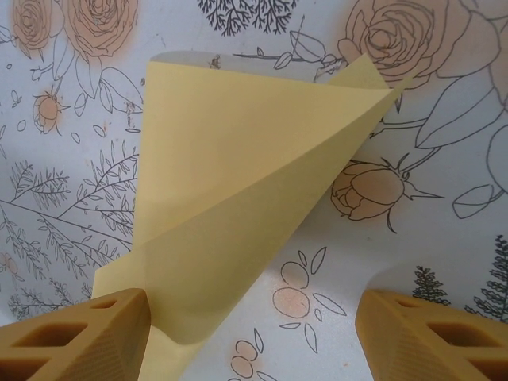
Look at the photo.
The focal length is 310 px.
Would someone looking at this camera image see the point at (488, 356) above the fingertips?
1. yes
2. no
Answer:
2
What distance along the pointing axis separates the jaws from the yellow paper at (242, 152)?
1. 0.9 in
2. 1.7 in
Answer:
1
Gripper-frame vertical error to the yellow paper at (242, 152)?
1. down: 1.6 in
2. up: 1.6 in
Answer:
2
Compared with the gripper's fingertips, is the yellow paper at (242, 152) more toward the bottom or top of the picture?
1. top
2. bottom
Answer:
1
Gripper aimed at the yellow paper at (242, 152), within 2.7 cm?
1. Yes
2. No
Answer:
2
